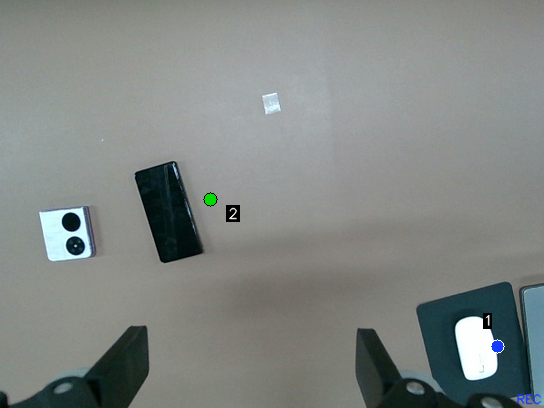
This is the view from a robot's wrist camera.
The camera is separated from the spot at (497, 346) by 589 mm.
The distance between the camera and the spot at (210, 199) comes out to 577 mm.
